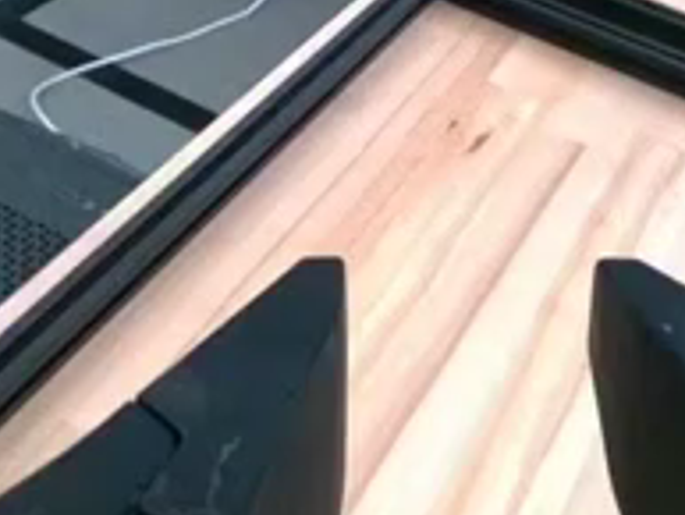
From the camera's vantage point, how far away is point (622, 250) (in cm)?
59.2

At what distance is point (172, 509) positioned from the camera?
64 millimetres

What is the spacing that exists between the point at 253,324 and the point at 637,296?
0.031m

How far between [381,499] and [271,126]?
21.8 centimetres

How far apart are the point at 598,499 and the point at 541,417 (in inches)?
1.70

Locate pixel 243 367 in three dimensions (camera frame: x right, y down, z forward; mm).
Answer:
(-7, 8, 83)

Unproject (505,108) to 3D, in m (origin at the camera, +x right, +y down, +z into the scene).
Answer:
(0.096, -0.088, 0.667)

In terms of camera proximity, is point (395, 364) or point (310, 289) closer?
point (310, 289)

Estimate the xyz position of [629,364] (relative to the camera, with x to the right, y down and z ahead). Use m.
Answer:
(0.023, 0.008, 0.094)

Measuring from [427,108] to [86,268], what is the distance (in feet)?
0.781

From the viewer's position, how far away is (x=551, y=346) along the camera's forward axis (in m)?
0.533

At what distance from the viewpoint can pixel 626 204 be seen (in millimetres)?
621

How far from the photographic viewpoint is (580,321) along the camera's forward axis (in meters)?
0.549

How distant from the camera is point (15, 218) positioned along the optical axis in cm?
76.2

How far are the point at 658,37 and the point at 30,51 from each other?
1.544 meters

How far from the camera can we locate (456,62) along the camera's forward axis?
2.287 feet

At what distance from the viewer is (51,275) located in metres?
0.493

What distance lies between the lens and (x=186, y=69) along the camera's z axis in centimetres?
211.2

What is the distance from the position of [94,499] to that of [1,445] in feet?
1.305
